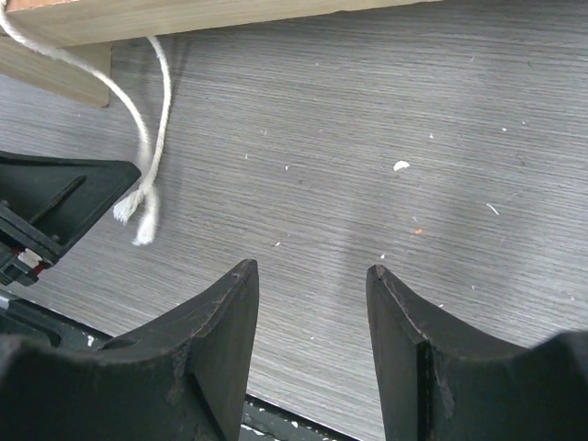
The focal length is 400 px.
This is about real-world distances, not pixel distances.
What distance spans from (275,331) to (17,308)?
26.3 centimetres

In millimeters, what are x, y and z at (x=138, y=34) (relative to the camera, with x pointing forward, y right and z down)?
(254, -97, -116)

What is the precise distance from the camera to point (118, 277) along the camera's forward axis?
34.8 centimetres

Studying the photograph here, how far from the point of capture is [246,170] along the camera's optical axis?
308 mm

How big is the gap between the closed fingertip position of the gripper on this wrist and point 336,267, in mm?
133

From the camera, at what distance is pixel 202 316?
9.4cm

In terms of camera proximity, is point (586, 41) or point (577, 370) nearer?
point (577, 370)

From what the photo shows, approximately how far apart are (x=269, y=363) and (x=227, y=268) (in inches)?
3.07

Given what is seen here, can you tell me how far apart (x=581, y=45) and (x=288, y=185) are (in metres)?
0.21

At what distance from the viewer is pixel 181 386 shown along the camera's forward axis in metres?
0.07

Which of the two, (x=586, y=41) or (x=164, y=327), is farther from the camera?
(x=586, y=41)

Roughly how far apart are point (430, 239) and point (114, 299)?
0.27 m

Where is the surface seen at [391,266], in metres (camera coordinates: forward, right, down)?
(0.266, 0.067, 0.032)

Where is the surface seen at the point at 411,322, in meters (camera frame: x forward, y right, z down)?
(0.087, 0.026, 0.023)

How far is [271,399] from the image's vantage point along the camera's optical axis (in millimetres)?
293

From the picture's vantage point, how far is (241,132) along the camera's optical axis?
12.23 inches

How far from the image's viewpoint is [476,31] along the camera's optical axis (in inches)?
9.88

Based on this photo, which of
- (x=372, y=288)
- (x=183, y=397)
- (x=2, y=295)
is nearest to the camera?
(x=183, y=397)

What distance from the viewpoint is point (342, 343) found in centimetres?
27.6

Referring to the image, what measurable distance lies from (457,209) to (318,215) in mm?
95

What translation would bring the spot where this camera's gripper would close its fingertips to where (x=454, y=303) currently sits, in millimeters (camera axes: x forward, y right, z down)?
(102, 97, 34)

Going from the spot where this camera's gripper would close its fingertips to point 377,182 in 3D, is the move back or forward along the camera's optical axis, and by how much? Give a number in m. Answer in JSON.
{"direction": "forward", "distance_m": 0.122}

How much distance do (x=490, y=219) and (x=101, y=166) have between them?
25.1cm

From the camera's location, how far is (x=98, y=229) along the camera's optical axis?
0.36 metres

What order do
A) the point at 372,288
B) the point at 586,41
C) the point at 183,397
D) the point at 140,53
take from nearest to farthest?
1. the point at 183,397
2. the point at 372,288
3. the point at 586,41
4. the point at 140,53

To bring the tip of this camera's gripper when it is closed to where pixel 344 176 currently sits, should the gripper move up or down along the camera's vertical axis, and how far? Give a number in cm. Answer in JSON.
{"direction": "up", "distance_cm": 5.1}

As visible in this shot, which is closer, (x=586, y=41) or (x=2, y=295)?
(x=586, y=41)
